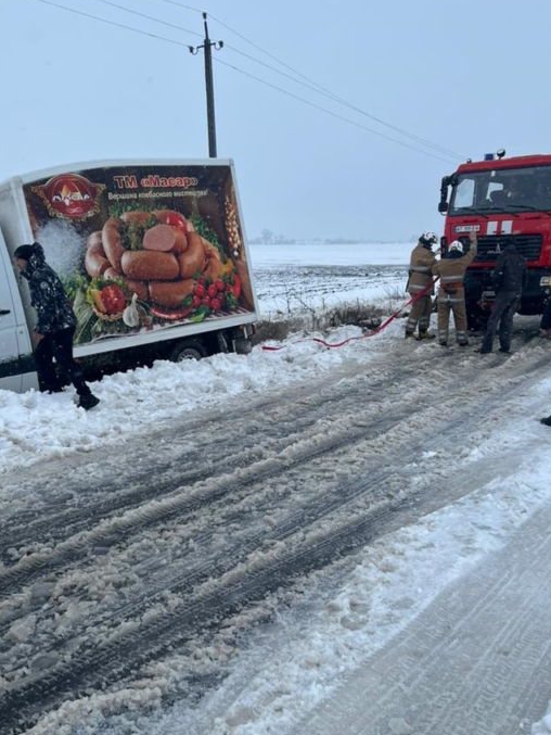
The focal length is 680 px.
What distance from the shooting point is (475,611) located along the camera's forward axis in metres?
3.49

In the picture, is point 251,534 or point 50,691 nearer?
point 50,691

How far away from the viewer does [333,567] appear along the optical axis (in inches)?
156

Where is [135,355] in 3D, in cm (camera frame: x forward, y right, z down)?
(923, -193, -16)

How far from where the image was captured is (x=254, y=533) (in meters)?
4.48

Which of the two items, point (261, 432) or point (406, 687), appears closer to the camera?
point (406, 687)

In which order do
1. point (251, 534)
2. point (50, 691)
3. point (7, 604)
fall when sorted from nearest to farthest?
1. point (50, 691)
2. point (7, 604)
3. point (251, 534)

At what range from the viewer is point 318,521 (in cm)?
465

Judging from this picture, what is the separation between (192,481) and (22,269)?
12.0 ft

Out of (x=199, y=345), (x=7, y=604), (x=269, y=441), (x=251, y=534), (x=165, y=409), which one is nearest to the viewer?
(x=7, y=604)

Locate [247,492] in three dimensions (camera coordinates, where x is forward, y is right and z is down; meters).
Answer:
(5.22, -0.22, 0.98)

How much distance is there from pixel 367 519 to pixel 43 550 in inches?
85.6

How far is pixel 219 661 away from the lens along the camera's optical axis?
120 inches

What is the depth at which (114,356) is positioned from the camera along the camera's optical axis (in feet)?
29.4

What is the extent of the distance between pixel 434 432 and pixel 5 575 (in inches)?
171

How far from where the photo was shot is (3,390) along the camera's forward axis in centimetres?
763

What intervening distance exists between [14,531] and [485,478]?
3.60 m

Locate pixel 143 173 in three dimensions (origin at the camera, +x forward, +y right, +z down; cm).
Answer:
(915, -176, -257)

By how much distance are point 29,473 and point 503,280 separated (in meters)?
8.11

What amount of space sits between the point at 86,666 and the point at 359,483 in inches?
113

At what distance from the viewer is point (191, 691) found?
9.32ft

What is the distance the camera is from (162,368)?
9.15m
